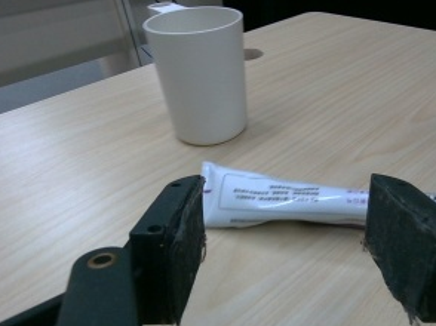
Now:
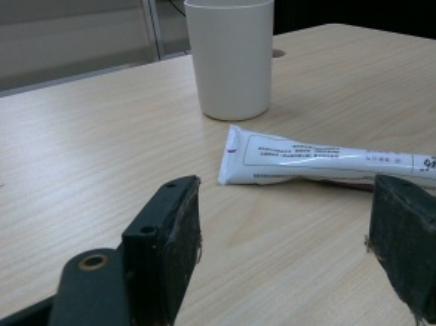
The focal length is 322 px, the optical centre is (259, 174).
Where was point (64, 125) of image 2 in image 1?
[29, 161]
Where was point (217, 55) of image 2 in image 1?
[185, 82]
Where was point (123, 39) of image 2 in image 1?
[96, 31]
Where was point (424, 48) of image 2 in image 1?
[407, 38]
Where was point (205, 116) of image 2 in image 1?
[180, 141]
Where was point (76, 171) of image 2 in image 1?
[43, 221]
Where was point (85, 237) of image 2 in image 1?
hidden
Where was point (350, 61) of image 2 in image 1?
[331, 59]
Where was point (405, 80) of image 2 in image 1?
[388, 81]
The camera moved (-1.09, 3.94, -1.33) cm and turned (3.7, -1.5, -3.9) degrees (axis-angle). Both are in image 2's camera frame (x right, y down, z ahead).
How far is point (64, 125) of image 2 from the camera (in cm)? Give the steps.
In image 1: (29, 161)
Lens distortion: small
Without the rotation = (29, 161) rotated by (-3.7, 1.5, 3.9) degrees = (43, 167)
Disparity in y = 167 − 125 = 42 px
Pixels from centre = 167 − 174 = -7 px
Depth = (focal length × move down − pixels from centre × move ahead) ÷ disparity = (322 × 3.94 − (-7) × (-1.33)) ÷ 42 = (1268.68 − 9.31) ÷ 42 = 1259.37 ÷ 42 = 30.0 cm
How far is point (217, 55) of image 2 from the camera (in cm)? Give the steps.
In image 1: (185, 82)
Lens distortion: small
Without the rotation = (185, 82) rotated by (-3.7, 1.5, 3.9) degrees = (201, 100)
Disparity in y = 100 − 55 = 45 px
Pixels from centre = 100 − 174 = -74 px
Depth = (focal length × move down − pixels from centre × move ahead) ÷ disparity = (322 × 3.94 − (-74) × (-1.33)) ÷ 45 = (1268.68 − 98.42) ÷ 45 = 1170.26 ÷ 45 = 26.0 cm
